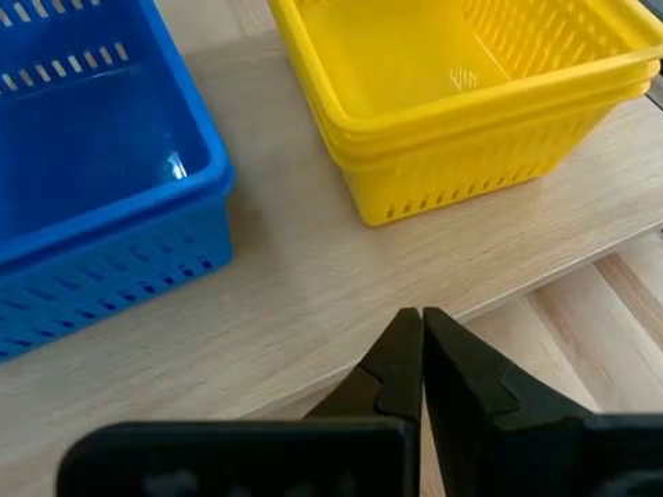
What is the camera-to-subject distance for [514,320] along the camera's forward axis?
205 mm

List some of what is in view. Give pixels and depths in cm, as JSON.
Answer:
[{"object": "shelf", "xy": [346, 297], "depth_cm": 17.4}]

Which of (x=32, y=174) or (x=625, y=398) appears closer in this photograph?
(x=625, y=398)

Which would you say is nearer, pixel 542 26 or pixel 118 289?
pixel 118 289

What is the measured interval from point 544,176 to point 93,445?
0.204m

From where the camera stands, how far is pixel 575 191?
19.2 centimetres

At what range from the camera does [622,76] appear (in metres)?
0.139

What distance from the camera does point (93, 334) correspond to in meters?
0.175

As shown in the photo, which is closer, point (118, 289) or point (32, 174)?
point (118, 289)

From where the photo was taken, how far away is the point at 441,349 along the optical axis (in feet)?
0.263

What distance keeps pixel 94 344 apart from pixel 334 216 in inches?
4.02

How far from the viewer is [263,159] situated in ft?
0.695

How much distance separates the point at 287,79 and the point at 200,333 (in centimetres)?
13.8

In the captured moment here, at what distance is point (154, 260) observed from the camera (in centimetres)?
15.5

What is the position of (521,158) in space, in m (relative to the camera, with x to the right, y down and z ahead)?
(0.075, -0.036, 0.169)

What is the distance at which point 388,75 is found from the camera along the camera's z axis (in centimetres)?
23.1

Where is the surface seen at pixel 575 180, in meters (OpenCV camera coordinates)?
(0.112, -0.032, 0.195)

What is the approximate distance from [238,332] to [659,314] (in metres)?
0.195
